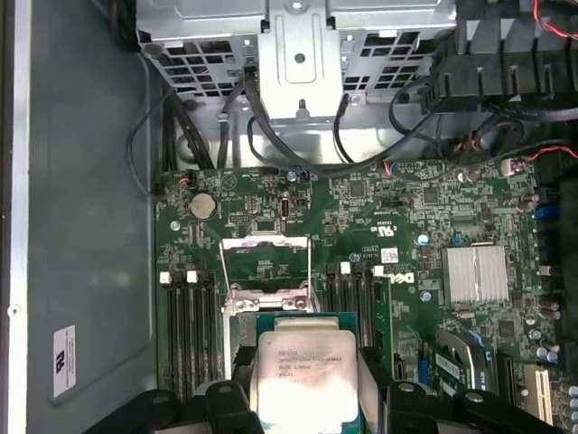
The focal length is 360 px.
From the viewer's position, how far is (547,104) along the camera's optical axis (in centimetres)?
22.1

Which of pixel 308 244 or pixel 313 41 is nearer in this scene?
pixel 313 41

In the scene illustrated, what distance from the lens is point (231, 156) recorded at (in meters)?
0.30

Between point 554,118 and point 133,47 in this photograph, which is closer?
point 554,118

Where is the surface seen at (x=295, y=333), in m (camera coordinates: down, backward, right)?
(0.050, -0.159, 0.004)

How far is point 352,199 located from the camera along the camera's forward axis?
0.934ft

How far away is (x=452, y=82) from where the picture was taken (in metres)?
0.21

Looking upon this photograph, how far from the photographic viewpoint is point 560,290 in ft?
0.88

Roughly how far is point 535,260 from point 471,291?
0.199ft

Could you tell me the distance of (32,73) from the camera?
5.67 inches

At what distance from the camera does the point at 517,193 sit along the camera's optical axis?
28.2 centimetres

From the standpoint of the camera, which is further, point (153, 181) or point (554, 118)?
point (153, 181)

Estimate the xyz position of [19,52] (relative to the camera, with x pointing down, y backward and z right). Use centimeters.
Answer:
(-6.7, -14.2, -10.7)

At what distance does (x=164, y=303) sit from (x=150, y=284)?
0.02 meters

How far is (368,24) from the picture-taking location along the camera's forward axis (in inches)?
8.40

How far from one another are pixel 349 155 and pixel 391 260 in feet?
0.30

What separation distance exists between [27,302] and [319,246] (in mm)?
193

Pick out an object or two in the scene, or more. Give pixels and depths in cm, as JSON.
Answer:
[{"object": "cpu", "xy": [302, 366], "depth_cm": 15.5}, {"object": "finned heatsink", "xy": [476, 274], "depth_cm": 26.8}]
